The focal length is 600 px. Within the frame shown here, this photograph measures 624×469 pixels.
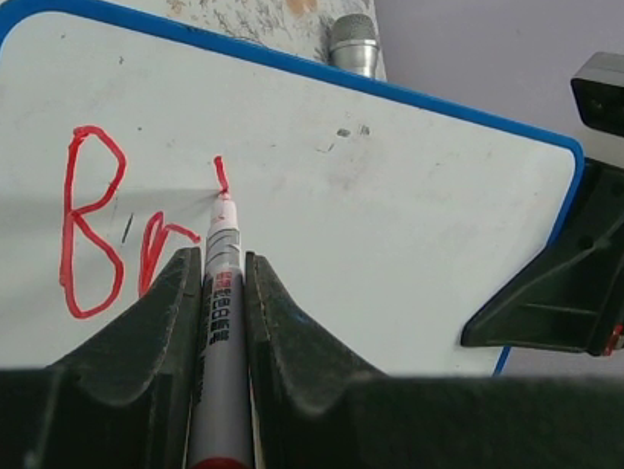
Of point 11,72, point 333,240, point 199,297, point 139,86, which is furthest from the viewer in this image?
point 333,240

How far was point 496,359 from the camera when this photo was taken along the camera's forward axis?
352mm

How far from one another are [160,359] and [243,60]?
0.433 feet

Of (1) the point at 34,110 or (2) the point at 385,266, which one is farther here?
(2) the point at 385,266

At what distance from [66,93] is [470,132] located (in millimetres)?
177

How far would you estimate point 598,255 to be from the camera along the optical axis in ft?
1.11

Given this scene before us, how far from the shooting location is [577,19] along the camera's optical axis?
709 millimetres

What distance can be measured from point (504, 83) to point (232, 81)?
0.63 m

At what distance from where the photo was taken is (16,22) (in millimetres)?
144

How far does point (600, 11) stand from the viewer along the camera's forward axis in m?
0.70

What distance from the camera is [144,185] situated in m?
0.19

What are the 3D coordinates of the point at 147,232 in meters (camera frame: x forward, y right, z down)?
(0.193, -0.054, 0.000)

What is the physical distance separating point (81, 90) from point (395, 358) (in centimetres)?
20.2

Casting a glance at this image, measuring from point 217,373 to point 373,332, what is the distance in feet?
0.63

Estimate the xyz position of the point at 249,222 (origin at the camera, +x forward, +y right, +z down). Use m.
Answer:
(0.217, -0.023, -0.004)

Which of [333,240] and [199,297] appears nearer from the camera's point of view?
[199,297]

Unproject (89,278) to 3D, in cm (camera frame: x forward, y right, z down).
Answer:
(18.6, -7.2, 1.4)

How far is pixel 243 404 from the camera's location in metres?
0.09

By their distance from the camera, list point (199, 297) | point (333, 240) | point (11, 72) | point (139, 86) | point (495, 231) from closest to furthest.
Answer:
1. point (199, 297)
2. point (11, 72)
3. point (139, 86)
4. point (333, 240)
5. point (495, 231)

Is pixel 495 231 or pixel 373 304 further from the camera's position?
pixel 495 231

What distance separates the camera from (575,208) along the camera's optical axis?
1.142 ft

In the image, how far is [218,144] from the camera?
197 mm

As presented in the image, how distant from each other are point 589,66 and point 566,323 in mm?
143
